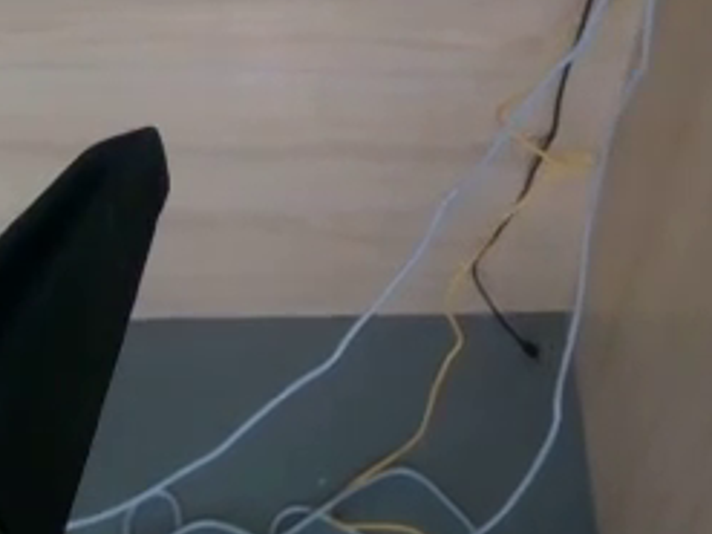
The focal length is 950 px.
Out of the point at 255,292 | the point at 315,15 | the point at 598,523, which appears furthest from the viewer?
the point at 255,292

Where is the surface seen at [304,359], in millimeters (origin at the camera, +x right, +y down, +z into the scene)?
(-60, 116, 1265)

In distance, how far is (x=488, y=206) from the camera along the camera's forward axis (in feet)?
3.666

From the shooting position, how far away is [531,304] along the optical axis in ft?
4.139

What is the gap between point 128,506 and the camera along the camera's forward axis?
1.181 meters

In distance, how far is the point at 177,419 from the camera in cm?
123.6

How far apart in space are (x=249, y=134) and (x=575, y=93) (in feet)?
1.130

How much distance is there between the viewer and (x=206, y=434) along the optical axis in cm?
122.1

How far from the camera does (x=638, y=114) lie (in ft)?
2.959

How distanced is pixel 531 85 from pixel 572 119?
2.53 inches

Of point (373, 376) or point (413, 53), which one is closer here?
point (413, 53)

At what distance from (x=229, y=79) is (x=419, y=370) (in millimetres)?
463

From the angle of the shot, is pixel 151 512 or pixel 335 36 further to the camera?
pixel 151 512

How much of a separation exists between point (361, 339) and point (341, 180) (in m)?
0.262

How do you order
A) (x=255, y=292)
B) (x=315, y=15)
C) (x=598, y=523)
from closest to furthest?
(x=315, y=15), (x=598, y=523), (x=255, y=292)

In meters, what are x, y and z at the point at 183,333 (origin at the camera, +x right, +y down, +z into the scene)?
(-0.216, 0.084, 1.299)

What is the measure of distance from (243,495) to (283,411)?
11.0cm

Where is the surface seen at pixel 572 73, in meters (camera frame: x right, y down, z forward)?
(0.219, -0.193, 0.947)

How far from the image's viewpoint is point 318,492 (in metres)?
1.173

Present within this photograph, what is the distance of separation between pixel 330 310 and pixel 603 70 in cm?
51.2

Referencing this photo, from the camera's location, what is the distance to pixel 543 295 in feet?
4.079

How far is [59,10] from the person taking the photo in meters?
0.924

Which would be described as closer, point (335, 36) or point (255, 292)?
point (335, 36)
